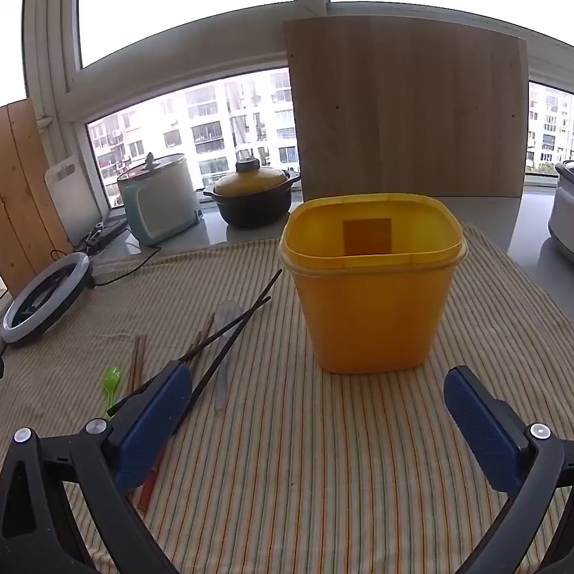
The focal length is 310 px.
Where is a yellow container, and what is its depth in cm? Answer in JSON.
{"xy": [372, 264], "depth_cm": 19.6}
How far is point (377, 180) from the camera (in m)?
0.63
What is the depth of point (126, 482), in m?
0.05
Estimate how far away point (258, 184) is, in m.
0.54
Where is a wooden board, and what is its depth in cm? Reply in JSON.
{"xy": [416, 105], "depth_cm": 54.1}
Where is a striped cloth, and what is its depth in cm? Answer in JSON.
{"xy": [317, 470], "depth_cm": 21.1}
